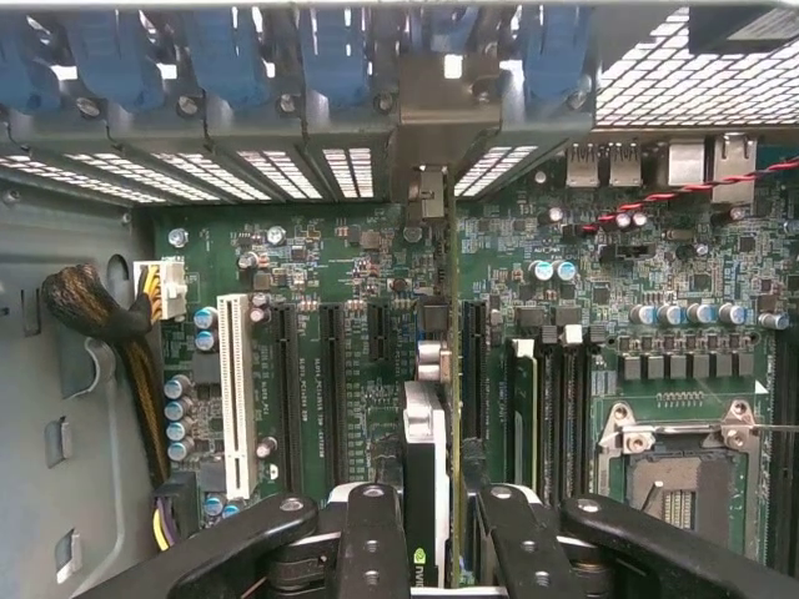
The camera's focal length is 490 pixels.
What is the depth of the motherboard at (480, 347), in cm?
22.0
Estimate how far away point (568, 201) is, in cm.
21.2
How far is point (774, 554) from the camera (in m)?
0.23
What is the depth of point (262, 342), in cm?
21.3
